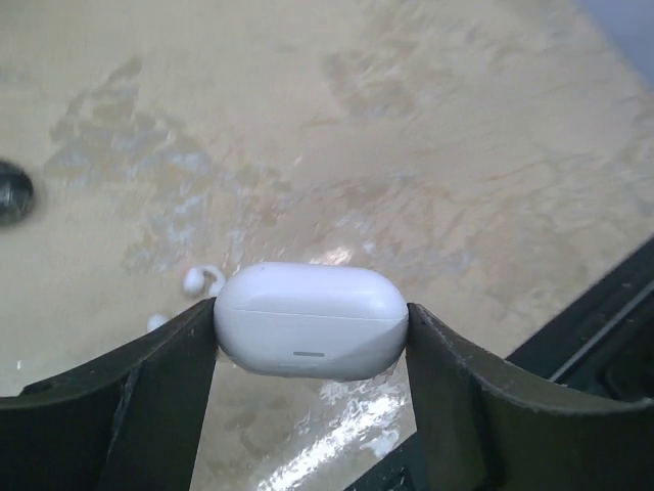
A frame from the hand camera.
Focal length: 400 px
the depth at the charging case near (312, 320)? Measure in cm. 12.8 centimetres.
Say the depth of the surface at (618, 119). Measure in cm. 44.7 centimetres.
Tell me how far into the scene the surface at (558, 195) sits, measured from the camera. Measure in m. 0.376 metres.
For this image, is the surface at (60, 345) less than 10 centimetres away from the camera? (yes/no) No.
